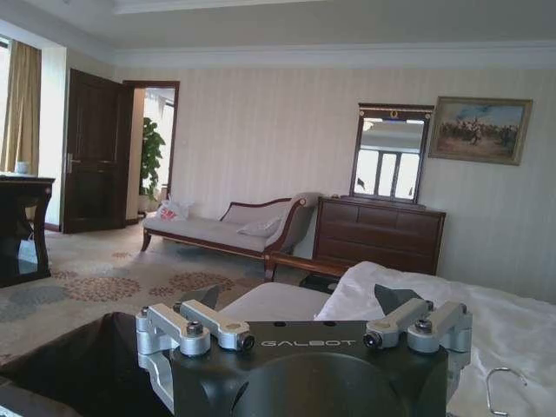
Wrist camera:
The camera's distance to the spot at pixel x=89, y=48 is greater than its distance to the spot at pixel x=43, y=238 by 1.46 m.
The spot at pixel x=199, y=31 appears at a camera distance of 3.68 m.
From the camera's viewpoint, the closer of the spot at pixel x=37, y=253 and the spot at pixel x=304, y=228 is the spot at pixel x=37, y=253.
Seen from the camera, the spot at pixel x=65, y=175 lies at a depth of 4.08 m.
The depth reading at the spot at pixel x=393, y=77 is 3.55 m.
